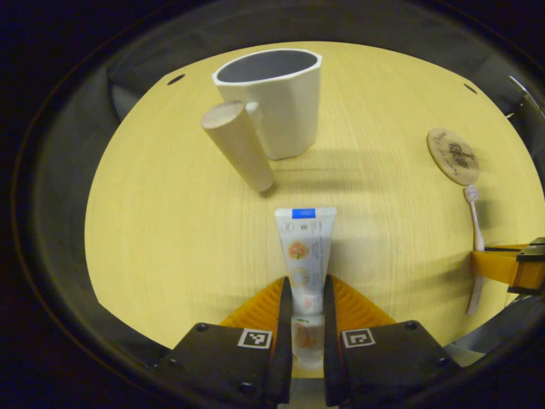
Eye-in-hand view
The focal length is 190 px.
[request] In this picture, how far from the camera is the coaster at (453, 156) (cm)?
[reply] 15.5
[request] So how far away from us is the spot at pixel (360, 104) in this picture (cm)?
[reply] 20.7
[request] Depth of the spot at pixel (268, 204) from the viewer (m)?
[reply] 0.187
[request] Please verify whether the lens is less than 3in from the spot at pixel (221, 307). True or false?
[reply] False.
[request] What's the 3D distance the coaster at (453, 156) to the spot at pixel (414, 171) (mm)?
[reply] 102
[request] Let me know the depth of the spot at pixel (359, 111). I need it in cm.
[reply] 20.3
